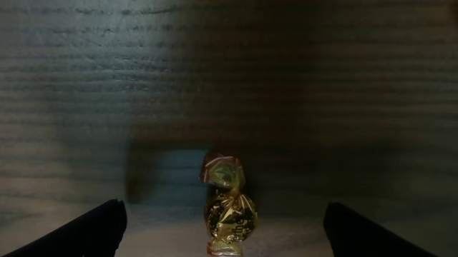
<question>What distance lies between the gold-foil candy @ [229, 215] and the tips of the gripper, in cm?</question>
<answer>0.7 centimeters</answer>
